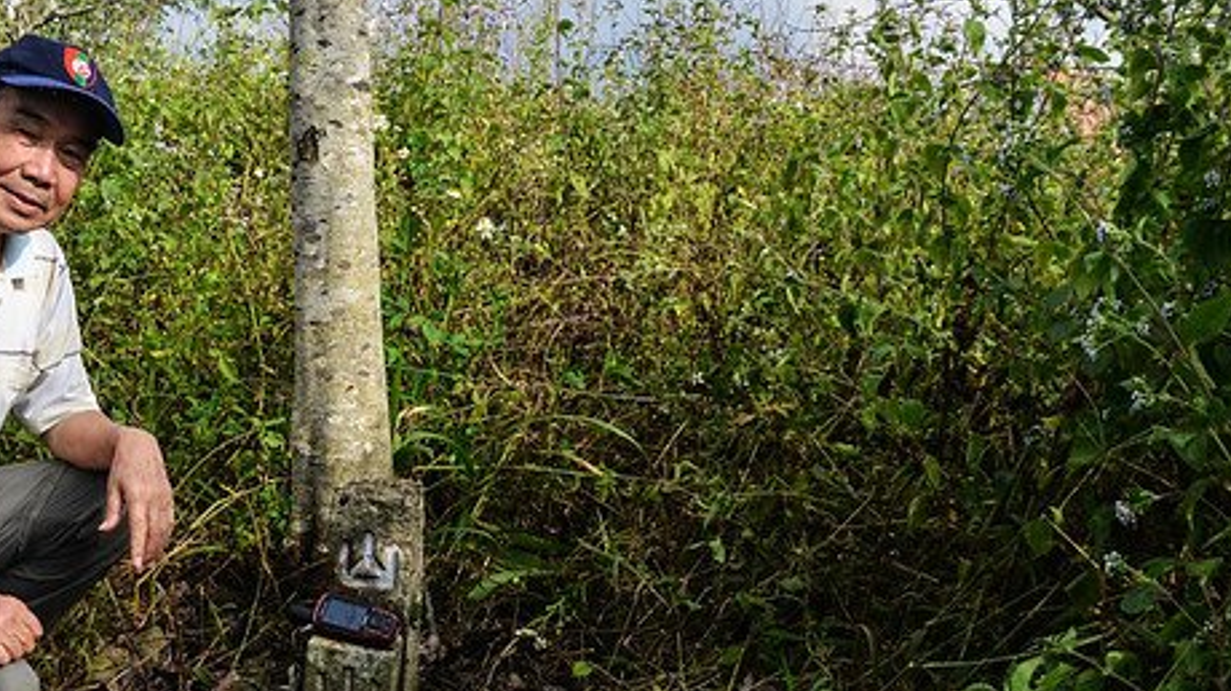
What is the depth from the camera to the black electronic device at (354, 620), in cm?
320.3
